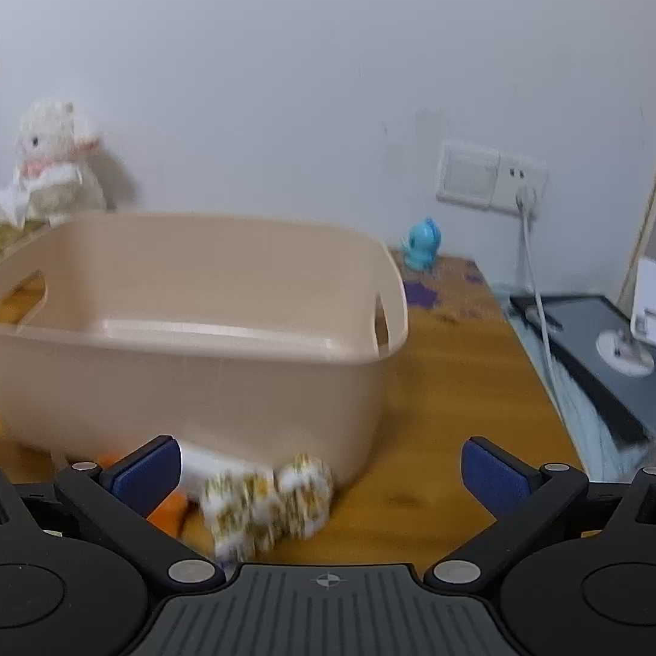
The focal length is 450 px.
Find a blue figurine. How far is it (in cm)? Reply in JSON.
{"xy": [421, 244], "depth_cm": 59.4}
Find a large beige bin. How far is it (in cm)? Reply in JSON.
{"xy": [228, 334], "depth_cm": 42.3}
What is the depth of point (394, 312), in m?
0.279
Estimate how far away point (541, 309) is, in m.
0.562
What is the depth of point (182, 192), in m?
0.647
